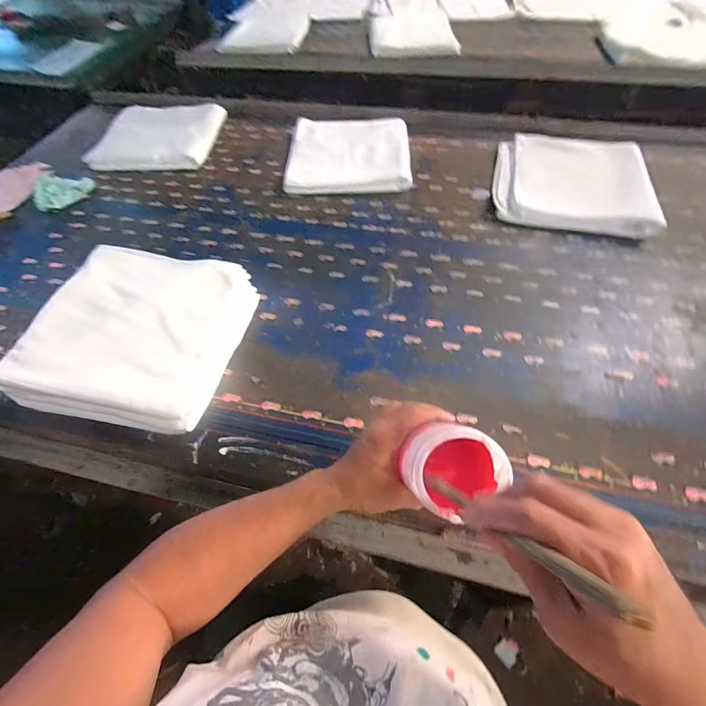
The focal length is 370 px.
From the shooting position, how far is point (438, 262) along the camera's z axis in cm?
88.7

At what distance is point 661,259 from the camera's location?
89.4cm

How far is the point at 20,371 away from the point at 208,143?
39.82 inches

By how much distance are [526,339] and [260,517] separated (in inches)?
23.87

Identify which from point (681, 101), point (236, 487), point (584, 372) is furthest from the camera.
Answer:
point (681, 101)

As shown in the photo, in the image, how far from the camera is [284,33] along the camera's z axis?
1863 mm

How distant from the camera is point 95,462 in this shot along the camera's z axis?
1.995ft

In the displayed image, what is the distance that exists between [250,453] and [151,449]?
18.6 centimetres

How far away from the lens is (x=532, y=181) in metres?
1.037

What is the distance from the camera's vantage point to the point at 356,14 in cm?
215.4

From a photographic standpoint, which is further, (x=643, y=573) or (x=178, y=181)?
(x=178, y=181)

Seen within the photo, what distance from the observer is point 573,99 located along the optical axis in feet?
6.006

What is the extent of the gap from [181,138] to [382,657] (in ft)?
4.935

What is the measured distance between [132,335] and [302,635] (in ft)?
1.915

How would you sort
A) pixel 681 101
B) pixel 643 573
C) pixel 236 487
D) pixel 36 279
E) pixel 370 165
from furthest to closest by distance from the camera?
pixel 681 101
pixel 370 165
pixel 36 279
pixel 236 487
pixel 643 573

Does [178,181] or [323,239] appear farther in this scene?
[178,181]

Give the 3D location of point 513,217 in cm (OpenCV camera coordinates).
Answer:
(40.3, -33.9, 97.0)

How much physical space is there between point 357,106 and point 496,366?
1.724 m

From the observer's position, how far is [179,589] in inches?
13.10

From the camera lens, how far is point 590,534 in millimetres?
210

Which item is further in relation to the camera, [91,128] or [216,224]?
[91,128]

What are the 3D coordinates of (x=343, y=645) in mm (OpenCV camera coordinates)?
(-9, 266, 321)

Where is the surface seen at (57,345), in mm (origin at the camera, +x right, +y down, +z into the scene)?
(-520, -12, 622)
